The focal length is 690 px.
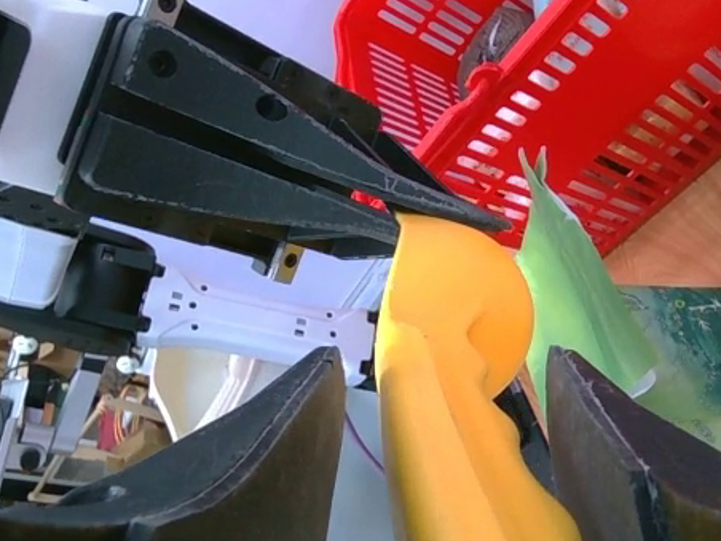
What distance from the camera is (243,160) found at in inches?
8.63

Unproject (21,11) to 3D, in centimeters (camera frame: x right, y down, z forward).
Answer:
(-9.1, -7.0, 19.7)

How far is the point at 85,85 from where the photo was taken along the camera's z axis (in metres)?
0.21

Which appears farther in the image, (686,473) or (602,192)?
(602,192)

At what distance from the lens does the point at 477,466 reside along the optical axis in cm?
10.4

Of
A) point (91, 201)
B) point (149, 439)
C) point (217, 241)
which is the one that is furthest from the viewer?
point (149, 439)

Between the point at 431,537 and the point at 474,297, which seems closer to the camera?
the point at 431,537

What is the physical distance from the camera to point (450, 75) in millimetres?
736

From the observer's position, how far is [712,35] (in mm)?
433

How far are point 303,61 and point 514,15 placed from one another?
256 mm

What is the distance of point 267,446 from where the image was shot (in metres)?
0.09

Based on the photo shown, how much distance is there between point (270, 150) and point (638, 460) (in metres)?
0.16

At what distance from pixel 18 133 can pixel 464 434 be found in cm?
16.5

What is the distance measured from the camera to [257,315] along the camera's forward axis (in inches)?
23.76

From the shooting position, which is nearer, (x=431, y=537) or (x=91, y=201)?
(x=431, y=537)

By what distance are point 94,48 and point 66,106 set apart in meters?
0.02

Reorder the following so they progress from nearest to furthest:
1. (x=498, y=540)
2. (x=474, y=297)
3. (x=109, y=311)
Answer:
1. (x=498, y=540)
2. (x=474, y=297)
3. (x=109, y=311)

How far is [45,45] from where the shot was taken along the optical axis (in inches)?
8.10

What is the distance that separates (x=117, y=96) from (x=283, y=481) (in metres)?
0.15

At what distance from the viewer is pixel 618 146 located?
0.50m

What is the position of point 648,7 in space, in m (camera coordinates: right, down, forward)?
(0.179, -0.164, 0.407)

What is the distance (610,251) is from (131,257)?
0.41m

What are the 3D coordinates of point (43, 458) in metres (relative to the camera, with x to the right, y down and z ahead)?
(-0.406, 0.245, 0.940)
